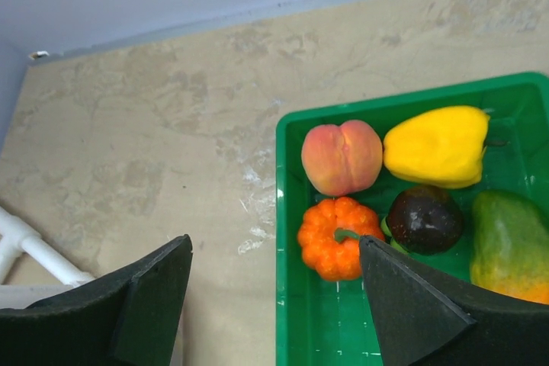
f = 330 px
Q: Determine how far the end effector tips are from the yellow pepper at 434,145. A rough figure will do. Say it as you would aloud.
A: Two hundred six millimetres.
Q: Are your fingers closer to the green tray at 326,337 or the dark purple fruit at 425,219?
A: The dark purple fruit.
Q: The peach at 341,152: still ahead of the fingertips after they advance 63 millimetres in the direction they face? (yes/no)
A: Yes.
